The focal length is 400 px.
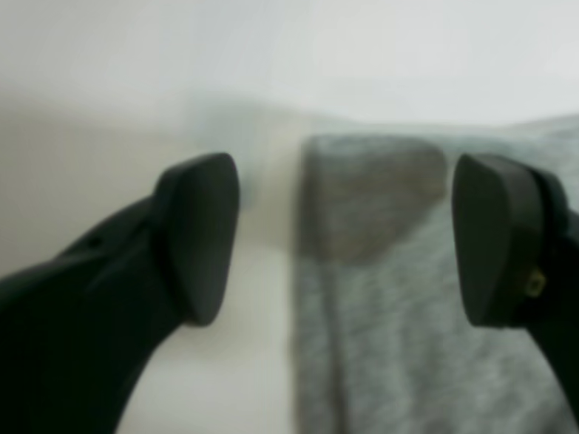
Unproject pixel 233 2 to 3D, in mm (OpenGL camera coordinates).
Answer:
(-15, 61, -116)

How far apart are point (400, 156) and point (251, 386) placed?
0.263 ft

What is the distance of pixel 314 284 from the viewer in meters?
0.119

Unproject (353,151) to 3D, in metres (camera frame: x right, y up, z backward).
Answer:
(0.019, 0.020, -0.117)

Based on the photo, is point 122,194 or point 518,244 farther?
point 122,194

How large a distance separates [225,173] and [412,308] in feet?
0.222

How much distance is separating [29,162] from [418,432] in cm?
13.4

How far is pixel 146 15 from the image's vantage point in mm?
116

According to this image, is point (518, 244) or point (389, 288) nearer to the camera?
point (518, 244)

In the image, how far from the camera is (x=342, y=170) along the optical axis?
0.386 ft

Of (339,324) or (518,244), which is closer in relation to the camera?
(518,244)

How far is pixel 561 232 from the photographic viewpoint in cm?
6.9

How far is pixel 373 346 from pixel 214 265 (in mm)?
56

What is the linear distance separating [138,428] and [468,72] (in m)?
0.141

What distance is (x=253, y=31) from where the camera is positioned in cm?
11.6

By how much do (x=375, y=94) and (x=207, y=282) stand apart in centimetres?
7.1

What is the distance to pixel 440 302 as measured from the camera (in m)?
0.119

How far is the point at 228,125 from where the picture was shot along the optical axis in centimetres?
11.7

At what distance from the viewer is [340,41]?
116 millimetres

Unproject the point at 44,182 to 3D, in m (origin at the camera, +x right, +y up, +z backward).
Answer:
(-0.064, 0.009, -0.118)

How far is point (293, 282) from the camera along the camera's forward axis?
0.119m
